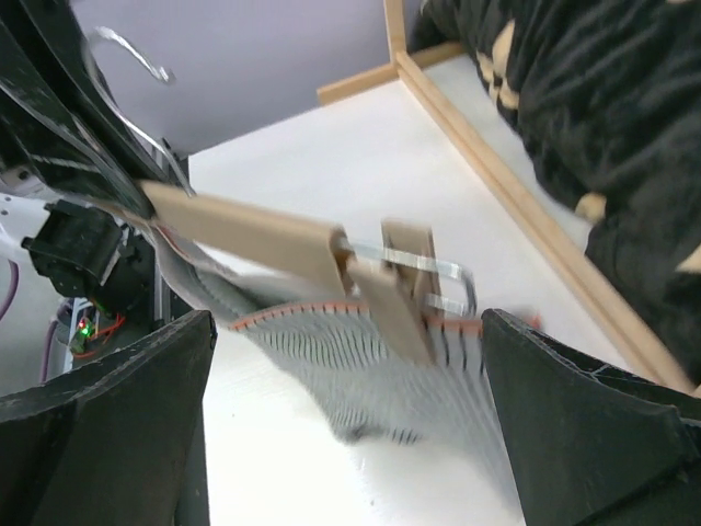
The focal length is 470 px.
point <172, 88> distance from point <574, 418> (centimetres):
77.8
3D distance between point <68, 67> and point <514, 48> (centimetres):
45.9
point <68, 67> observed depth (centimetres):
24.1
depth at point <575, 116> (centimetres):
45.5
point <172, 88> depth estimate (centimetres):
73.2
distance from camera to point <36, 197> (centimetres):
51.0
depth reading for point <514, 48> (centimetres):
53.0
